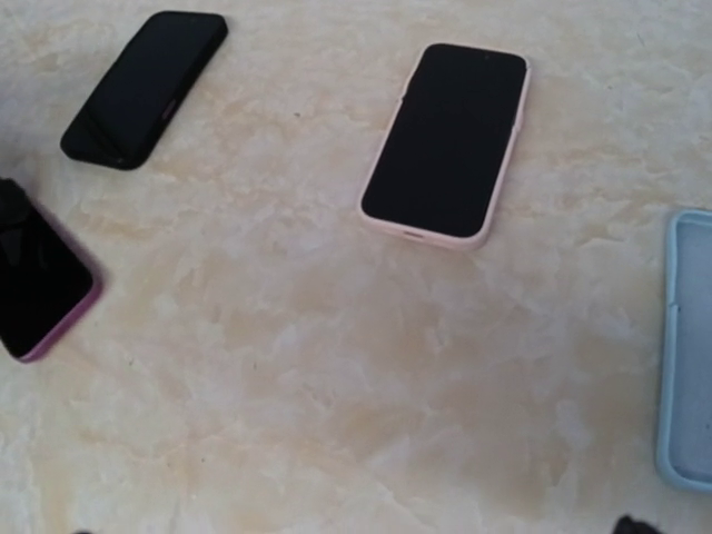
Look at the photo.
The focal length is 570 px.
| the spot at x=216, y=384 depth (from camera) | 0.292 m |
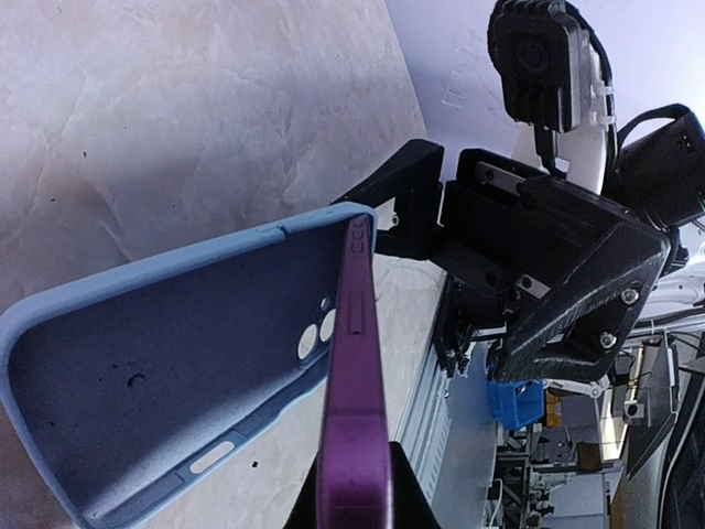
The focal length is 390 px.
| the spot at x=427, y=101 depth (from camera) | 0.571 m |
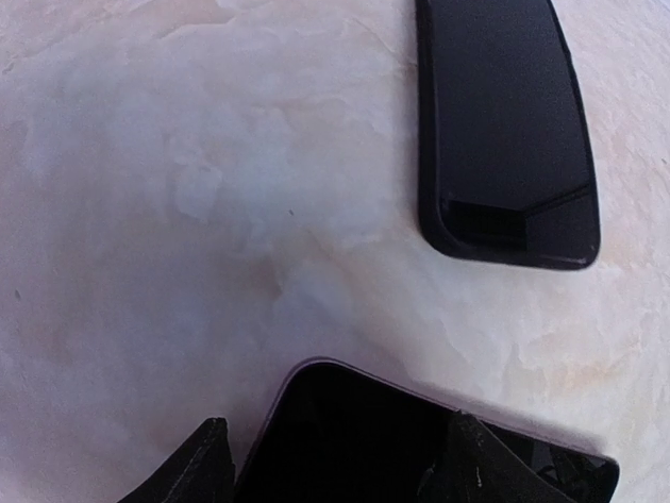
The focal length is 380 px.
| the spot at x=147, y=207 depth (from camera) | 0.101 m |
